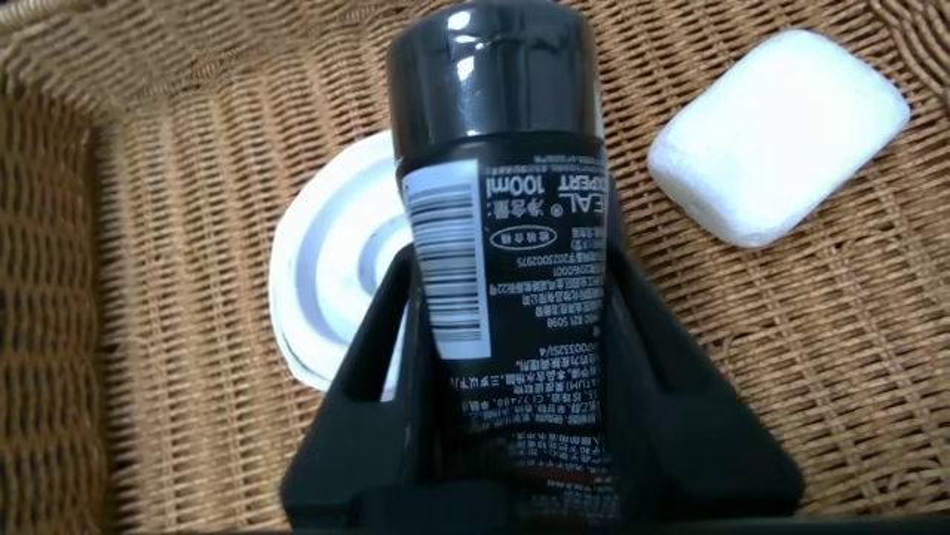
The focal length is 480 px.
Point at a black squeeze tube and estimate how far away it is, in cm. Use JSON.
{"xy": [502, 176], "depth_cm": 8.7}
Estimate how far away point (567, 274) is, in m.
0.090
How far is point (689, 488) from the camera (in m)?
0.063
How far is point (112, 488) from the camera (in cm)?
20.8
